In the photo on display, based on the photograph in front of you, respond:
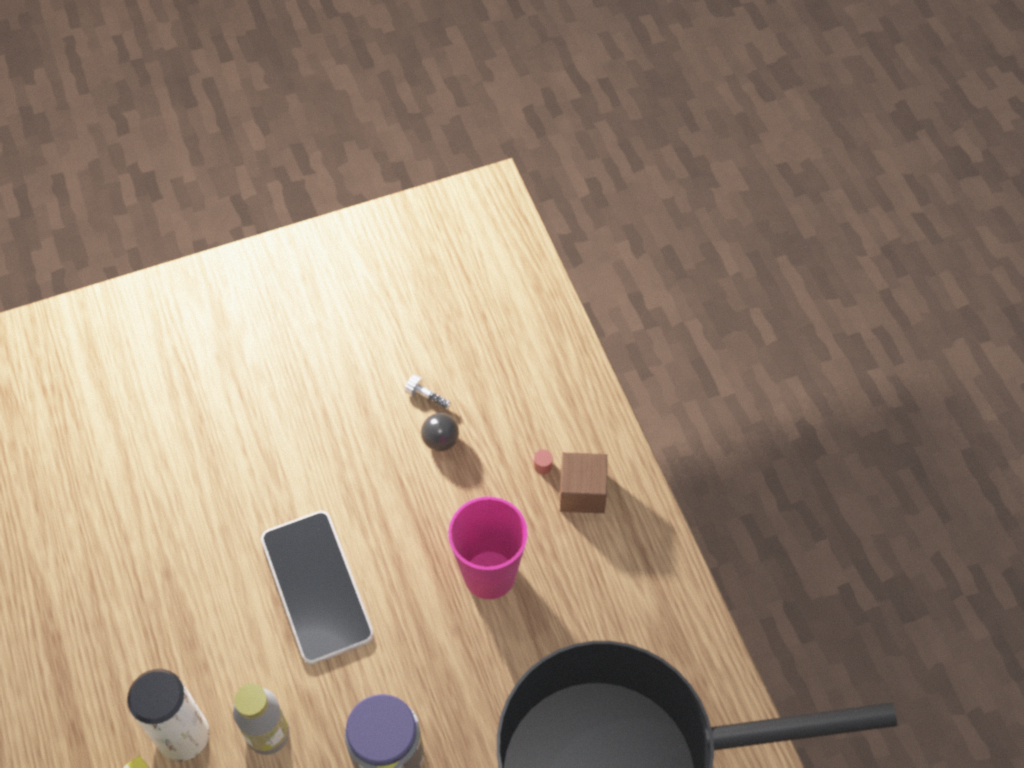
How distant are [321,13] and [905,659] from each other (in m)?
1.685

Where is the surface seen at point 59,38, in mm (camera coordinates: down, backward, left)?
(-690, -2926, 904)

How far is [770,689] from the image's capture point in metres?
2.264

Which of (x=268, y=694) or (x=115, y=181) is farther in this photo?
(x=115, y=181)

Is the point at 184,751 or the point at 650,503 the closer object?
the point at 184,751

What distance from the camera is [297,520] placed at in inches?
61.87

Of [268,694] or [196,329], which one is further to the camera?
[196,329]

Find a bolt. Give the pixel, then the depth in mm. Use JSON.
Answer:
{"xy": [418, 388], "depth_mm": 1642}

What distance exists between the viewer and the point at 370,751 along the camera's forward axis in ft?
4.455

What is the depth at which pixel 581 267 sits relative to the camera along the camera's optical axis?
2.652 metres

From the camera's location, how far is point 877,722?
1.328 meters

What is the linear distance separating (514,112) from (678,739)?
163.7cm

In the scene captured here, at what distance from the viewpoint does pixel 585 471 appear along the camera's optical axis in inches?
61.20

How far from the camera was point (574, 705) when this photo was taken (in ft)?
4.839

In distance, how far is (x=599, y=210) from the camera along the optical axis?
2714 mm

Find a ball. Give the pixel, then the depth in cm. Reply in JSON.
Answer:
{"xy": [440, 432], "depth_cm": 158.7}

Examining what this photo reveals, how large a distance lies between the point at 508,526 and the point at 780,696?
3.047 ft

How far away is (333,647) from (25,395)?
47.5 centimetres

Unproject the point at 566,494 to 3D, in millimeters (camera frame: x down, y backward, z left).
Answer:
(117, -1545, -58)
